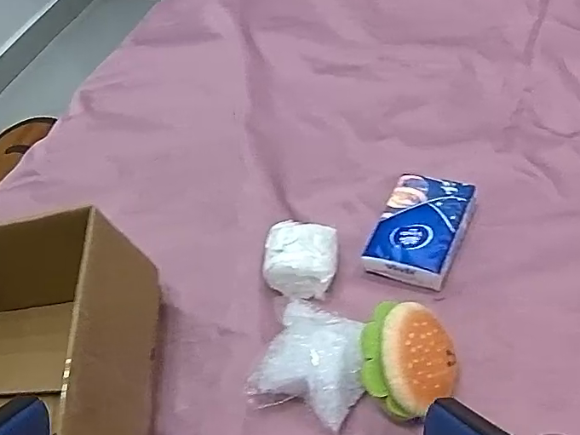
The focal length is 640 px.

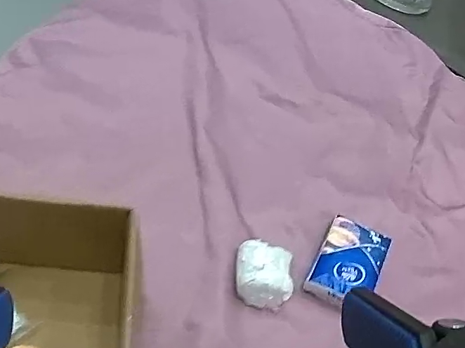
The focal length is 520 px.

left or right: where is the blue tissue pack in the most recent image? right
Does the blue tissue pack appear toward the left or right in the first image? right
